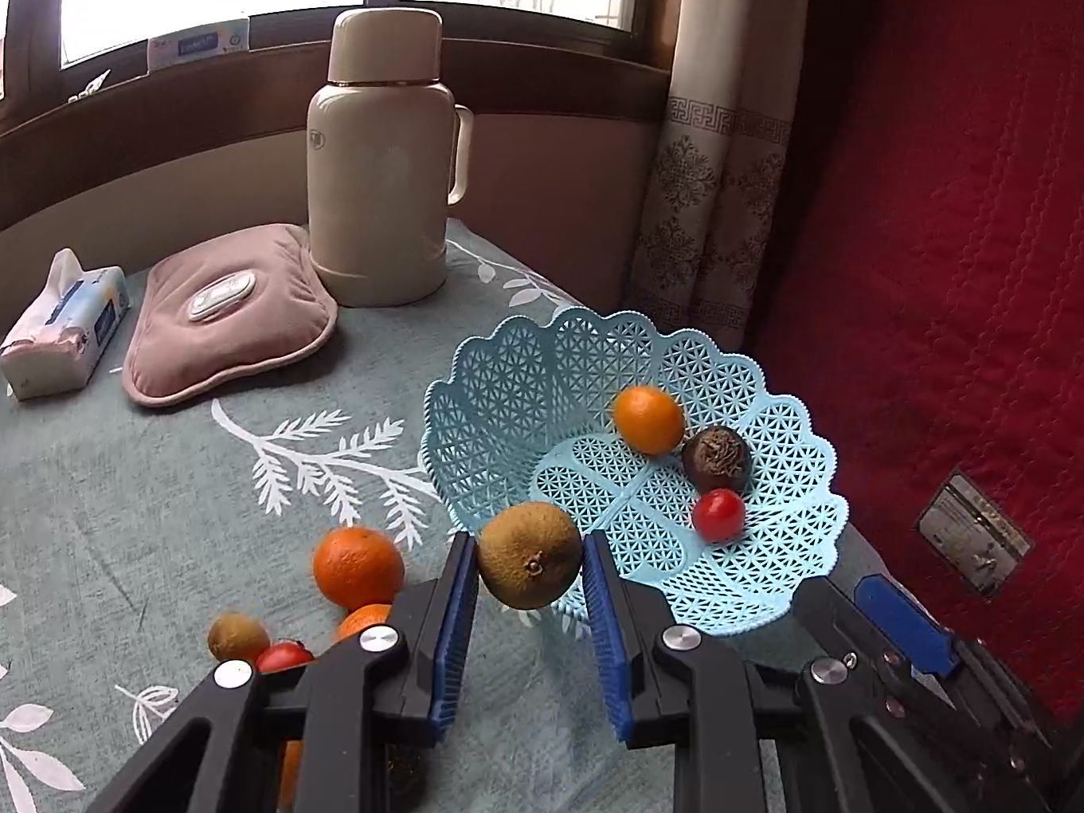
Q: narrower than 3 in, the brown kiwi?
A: Yes.
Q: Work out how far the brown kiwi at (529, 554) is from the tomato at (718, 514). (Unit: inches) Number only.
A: 6.1
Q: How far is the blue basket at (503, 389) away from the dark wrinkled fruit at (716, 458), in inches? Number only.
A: 5.0
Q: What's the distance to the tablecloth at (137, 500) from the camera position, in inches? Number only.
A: 8.4
